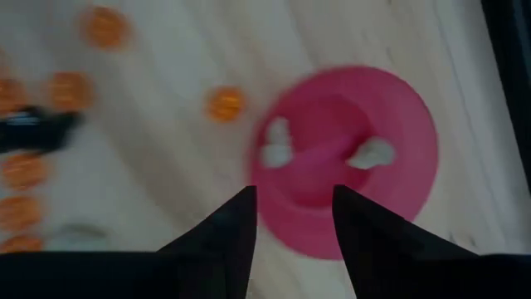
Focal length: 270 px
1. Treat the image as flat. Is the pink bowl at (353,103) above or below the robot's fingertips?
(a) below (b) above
(b) above
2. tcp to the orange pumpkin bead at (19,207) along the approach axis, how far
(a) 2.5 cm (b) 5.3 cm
(b) 5.3 cm
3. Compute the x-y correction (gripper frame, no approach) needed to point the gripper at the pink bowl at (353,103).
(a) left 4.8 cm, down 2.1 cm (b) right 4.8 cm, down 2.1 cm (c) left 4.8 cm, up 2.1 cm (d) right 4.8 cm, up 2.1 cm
(d) right 4.8 cm, up 2.1 cm
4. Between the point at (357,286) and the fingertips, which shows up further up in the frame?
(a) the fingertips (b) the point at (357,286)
(a) the fingertips
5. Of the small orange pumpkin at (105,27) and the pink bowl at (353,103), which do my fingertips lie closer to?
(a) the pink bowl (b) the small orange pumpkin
(a) the pink bowl
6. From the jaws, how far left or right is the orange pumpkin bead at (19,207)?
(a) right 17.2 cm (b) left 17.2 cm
(b) left 17.2 cm
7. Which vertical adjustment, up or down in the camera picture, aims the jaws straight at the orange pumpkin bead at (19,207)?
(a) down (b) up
(a) down
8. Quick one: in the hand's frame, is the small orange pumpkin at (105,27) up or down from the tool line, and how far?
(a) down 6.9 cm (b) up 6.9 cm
(b) up 6.9 cm
